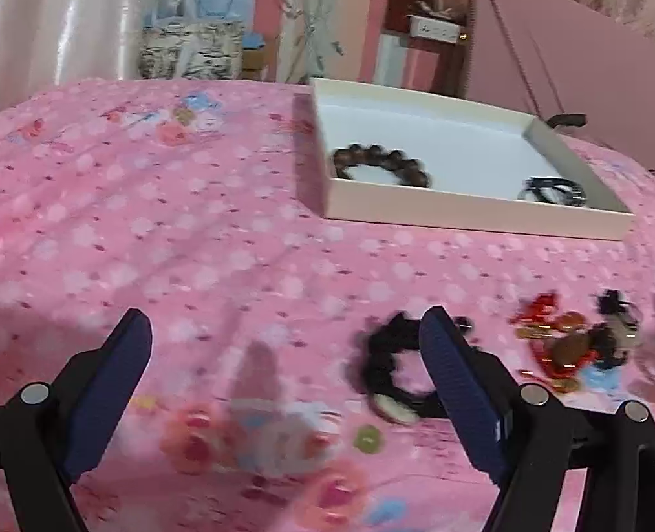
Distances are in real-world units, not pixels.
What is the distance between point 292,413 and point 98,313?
0.113 metres

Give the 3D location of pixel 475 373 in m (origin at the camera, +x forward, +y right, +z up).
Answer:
(0.084, 0.034, -0.025)

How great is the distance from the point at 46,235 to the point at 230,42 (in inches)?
23.86

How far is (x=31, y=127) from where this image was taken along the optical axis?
0.301 metres

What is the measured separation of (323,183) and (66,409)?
25.7 cm

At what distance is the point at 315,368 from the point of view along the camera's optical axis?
7.64 inches

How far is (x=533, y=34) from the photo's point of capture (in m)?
0.911

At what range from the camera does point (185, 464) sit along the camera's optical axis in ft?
0.469

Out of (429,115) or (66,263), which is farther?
(429,115)

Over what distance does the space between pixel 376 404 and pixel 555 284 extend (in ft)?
0.604

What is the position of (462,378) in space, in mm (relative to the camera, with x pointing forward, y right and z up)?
(87, 32, -27)

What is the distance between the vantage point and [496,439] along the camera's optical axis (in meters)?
0.070

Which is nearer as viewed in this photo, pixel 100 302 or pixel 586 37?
pixel 100 302

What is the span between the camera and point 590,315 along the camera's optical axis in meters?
0.254

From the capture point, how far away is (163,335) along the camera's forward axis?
189 millimetres

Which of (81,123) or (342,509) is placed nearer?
(342,509)

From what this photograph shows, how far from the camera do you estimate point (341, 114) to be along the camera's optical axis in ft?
1.442

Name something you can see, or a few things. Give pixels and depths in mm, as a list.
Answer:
- pink floral bedspread (167,251): 232 mm
